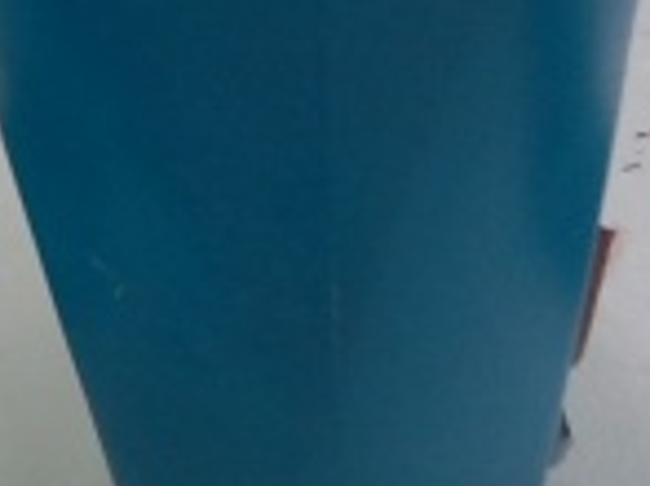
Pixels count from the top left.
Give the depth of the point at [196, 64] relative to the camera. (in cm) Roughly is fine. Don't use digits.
Four centimetres
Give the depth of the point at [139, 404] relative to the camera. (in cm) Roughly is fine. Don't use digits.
Seven centimetres
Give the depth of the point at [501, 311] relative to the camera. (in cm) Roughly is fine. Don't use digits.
Six centimetres
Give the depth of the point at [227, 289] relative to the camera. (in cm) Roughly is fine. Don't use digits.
Six centimetres
